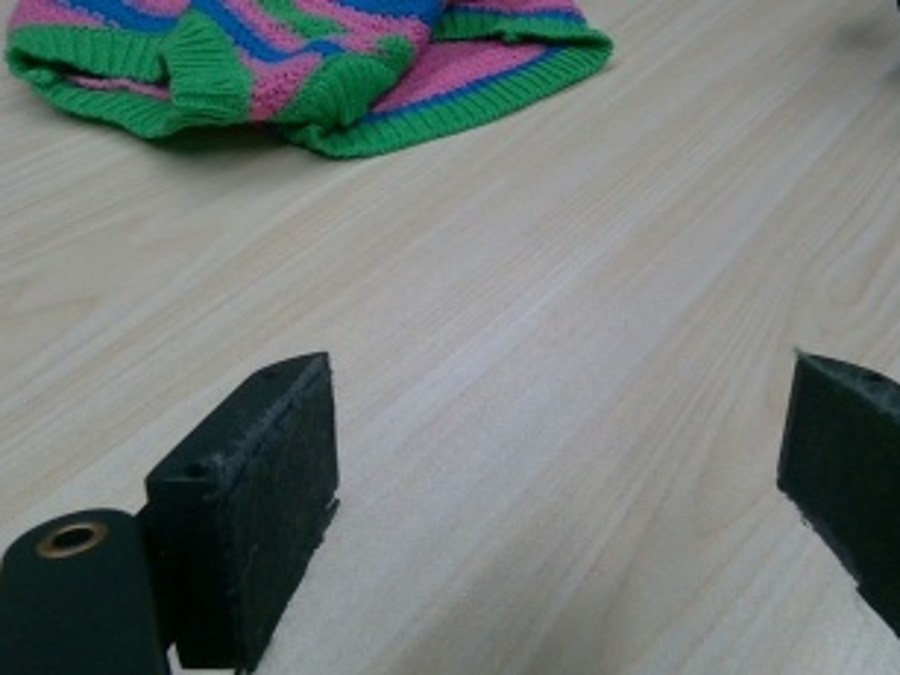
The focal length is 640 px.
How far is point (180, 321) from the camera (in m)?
0.180
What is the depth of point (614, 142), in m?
0.244
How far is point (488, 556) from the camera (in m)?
0.143
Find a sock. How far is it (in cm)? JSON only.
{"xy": [309, 68], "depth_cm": 21.4}
